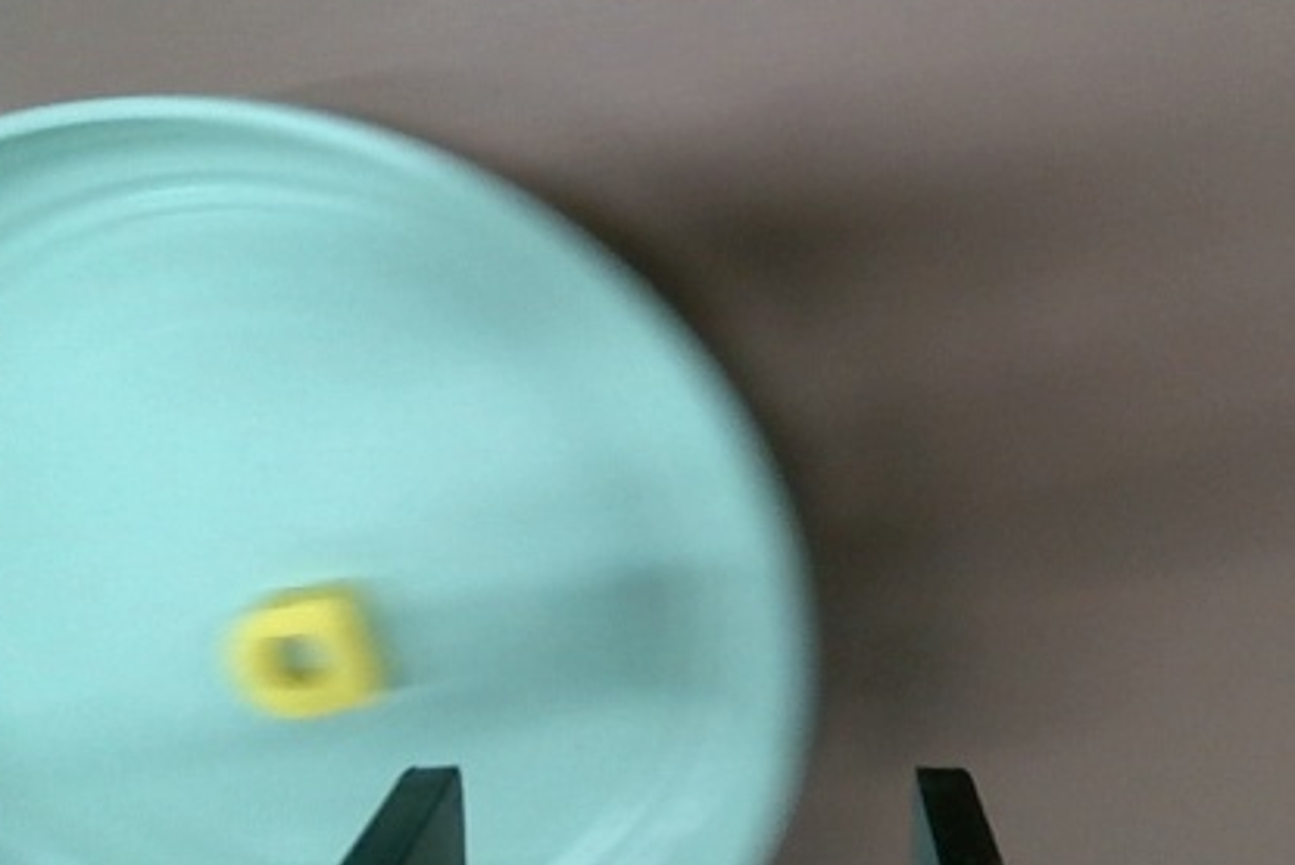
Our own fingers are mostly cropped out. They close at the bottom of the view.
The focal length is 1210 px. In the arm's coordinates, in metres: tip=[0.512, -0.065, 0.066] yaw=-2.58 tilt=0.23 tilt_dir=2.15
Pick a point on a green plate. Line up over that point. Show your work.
Green plate: at (123, 370)
Where the gripper would land: (702, 608)
Offset right in the image ≈ -0.102 m
Offset up in the image ≈ 0.046 m
Image right, in the arm's axes = (cos(yaw), sin(yaw)) = (cos(-2.58), sin(-2.58)) = (-0.846, -0.533)
Image up, in the arm's axes = (-sin(yaw), cos(yaw)) = (0.533, -0.846)
Move = offset right × image right + offset up × image up = -0.102 × (-0.846, -0.533) + 0.046 × (0.533, -0.846) = (0.111, 0.015) m
New position = tip + move = (0.512, -0.065) + (0.111, 0.015) = (0.623, -0.050) m
Length of the move = √(0.111² + 0.015²) = 0.112 m
Lined up to begin with (within 0.02 m)? 0.112 ≥ 0.02, so no
